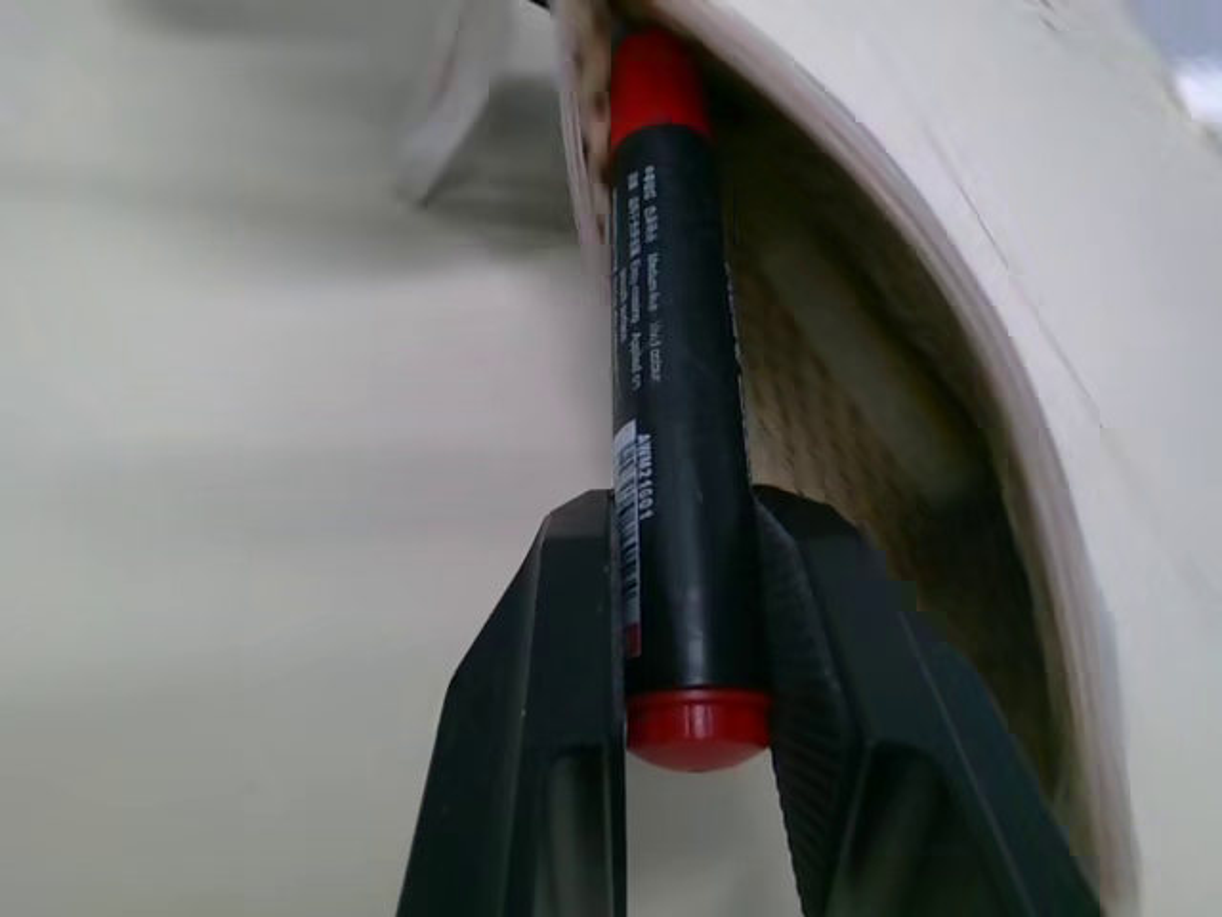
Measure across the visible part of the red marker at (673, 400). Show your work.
True size: about 1.7 cm
Edge pixels: (613, 404), (739, 396)
Size in pixels = sqrt((739 - 613)^2 + (404 - 396)^2) = 126 px
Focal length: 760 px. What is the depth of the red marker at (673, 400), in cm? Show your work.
Distance from the camera = focal length * true size / size in pixels = 760 * 1.7 / 126 = 10.3 cm
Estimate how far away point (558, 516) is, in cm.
8.5
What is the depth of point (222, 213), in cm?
13.8
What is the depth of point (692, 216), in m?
0.11
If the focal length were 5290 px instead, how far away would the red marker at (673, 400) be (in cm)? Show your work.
Distance from the camera = focal length * true size / size in pixels = 5290 * 1.7 / 126 = 71.4 cm
